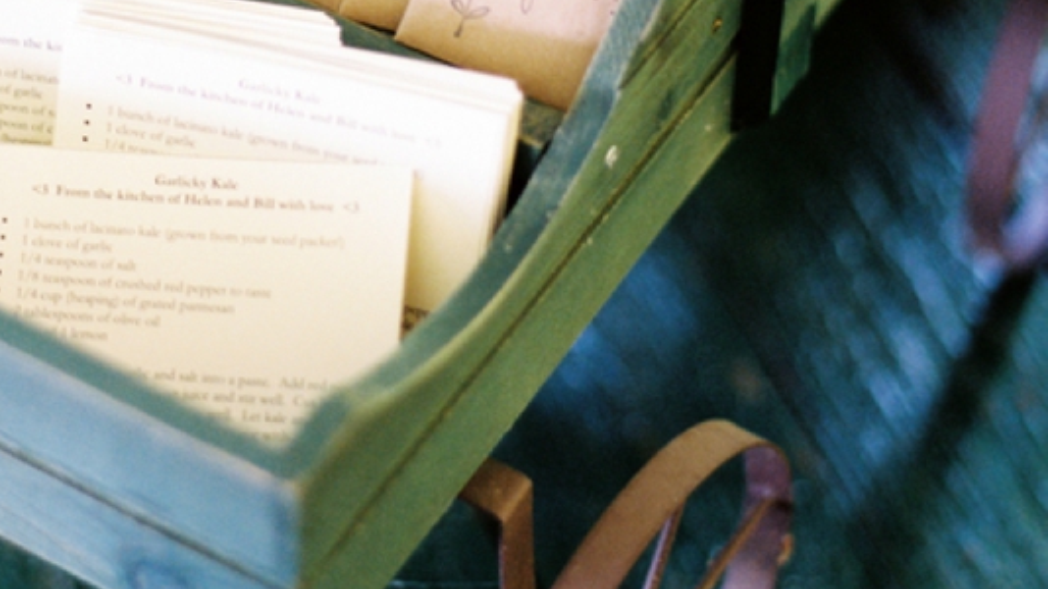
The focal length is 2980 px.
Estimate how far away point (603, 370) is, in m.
1.119
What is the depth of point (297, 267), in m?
0.803
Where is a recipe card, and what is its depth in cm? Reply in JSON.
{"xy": [201, 267], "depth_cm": 80.3}
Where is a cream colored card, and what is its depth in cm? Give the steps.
Pixel: (307, 122)
Opposite edges: (63, 59), (509, 179)
Span in the image = sqrt((509 - 63)**2 + (179 - 59)**2) = 462 px
Real span ~ 12.7 cm
Distance from the camera = focal length * real span / span in the image = 2980 * 12.7 / 462 = 81.9 cm
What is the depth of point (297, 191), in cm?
80.8
